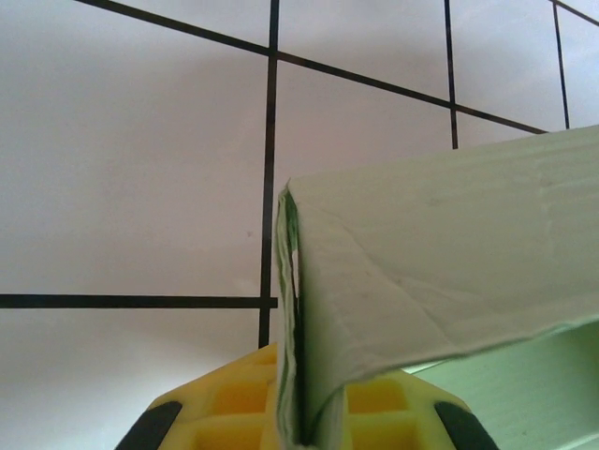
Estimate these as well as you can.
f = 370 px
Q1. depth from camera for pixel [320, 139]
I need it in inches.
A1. 6.1

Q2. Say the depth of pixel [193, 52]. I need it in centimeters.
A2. 13.8

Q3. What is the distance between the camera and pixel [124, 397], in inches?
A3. 4.4

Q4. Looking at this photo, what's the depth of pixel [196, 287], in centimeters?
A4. 12.6

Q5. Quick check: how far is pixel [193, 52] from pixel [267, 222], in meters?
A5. 0.069

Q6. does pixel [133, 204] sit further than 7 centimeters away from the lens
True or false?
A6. true

